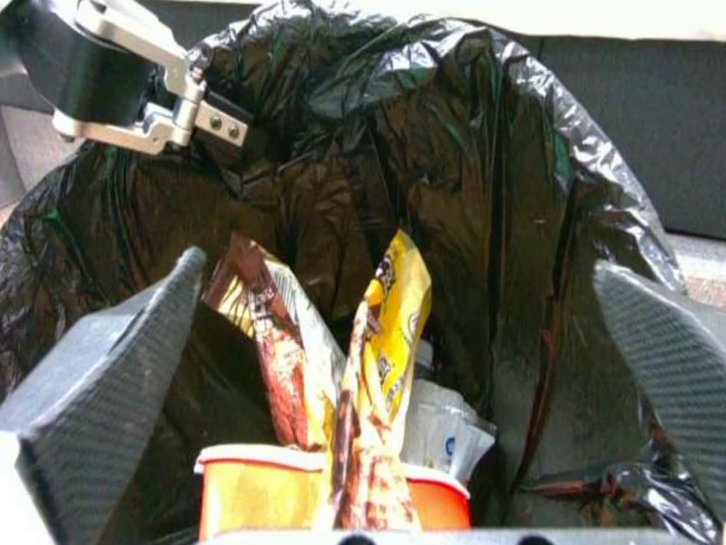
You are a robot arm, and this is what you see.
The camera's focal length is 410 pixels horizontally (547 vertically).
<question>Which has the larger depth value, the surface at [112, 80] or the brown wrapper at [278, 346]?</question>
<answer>The brown wrapper at [278, 346].</answer>
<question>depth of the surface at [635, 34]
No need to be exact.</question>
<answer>Roughly 31 cm.</answer>
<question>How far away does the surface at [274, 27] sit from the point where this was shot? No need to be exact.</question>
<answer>Roughly 20 cm.</answer>
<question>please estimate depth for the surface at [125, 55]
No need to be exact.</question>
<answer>Roughly 16 cm.</answer>
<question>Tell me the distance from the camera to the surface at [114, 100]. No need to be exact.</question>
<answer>Roughly 17 cm.</answer>
